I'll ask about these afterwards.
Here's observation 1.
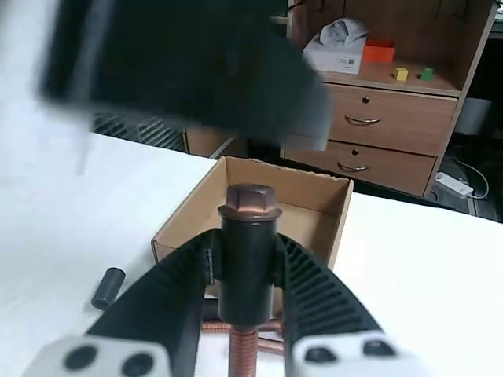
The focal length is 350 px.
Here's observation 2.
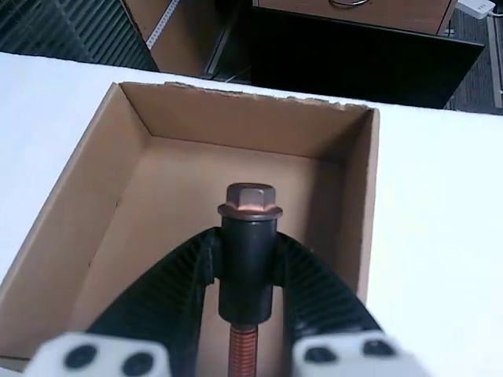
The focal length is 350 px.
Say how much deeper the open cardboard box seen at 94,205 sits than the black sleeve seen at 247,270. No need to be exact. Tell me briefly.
Estimated 4 inches.
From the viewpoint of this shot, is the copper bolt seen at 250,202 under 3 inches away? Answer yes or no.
no
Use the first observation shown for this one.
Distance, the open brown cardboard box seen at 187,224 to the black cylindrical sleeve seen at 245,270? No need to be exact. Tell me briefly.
About 10 inches, straight-line.
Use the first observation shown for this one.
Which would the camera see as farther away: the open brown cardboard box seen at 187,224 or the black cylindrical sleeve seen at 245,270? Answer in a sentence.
The open brown cardboard box is the more distant one.
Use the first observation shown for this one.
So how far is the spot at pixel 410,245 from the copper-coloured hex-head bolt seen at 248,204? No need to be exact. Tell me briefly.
Close to 13 inches.
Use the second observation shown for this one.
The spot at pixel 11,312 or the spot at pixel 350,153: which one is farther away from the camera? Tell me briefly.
Farther: the spot at pixel 350,153
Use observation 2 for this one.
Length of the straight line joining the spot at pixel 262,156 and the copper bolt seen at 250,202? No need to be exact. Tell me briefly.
Roughly 5 inches.
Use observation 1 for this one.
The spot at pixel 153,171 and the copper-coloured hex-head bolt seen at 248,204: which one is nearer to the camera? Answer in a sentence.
The copper-coloured hex-head bolt seen at 248,204 is closer to the camera.
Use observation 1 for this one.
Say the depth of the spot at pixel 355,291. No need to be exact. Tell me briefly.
13 inches.
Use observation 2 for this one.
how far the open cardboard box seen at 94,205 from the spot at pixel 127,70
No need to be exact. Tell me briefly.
Estimated: 6 inches.
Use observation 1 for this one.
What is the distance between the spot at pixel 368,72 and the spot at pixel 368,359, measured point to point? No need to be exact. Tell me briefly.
About 52 inches.
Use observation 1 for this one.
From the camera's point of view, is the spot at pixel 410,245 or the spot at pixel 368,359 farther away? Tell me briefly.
The spot at pixel 410,245, I'd say.
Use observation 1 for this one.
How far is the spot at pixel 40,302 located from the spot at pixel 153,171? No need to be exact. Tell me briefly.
About 9 inches.
